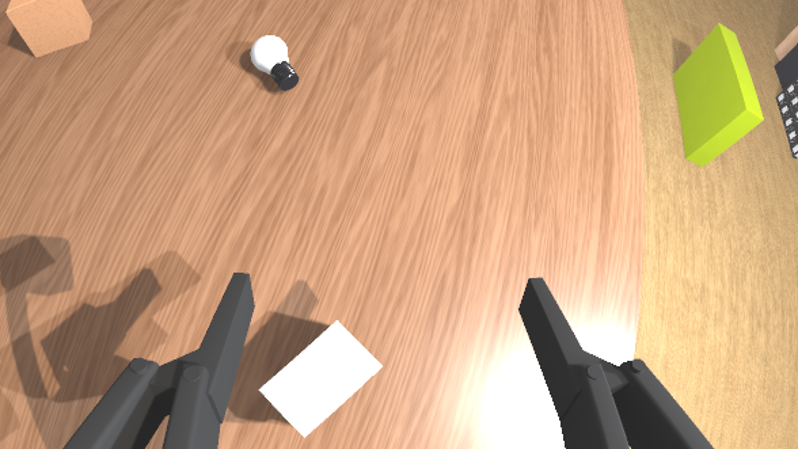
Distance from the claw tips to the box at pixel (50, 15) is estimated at thirty-nine centimetres.
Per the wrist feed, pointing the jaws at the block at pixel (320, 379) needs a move down.
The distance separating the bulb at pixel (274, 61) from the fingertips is twenty-three centimetres.
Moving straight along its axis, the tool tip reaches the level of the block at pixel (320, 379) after three centimetres.
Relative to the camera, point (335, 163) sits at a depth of thirty centimetres.
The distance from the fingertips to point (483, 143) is twenty-one centimetres.
